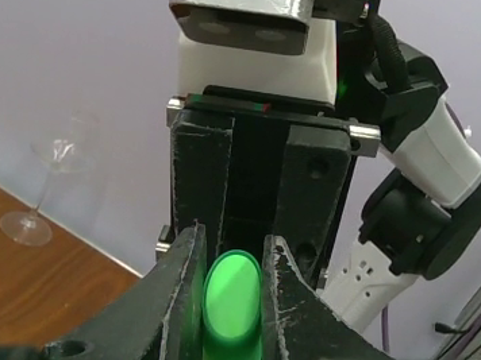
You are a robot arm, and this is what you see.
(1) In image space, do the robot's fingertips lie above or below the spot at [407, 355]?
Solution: above
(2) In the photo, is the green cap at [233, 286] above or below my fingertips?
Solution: below
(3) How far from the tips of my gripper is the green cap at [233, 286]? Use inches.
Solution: approx. 1.1 in
